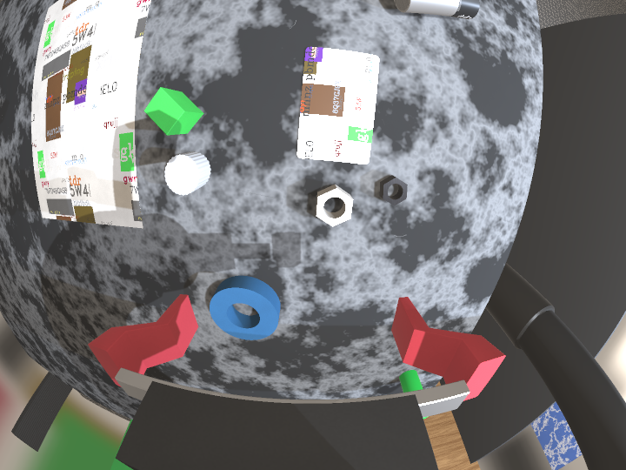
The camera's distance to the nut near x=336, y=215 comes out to 18.3 centimeters.
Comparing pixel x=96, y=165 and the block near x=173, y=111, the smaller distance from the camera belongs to the block near x=173, y=111.
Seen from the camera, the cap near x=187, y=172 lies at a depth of 15.4 centimeters.
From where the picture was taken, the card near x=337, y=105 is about 15.7 centimeters away.
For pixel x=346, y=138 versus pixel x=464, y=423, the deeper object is pixel x=464, y=423.
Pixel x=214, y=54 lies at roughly 13.8 centimeters from the camera.
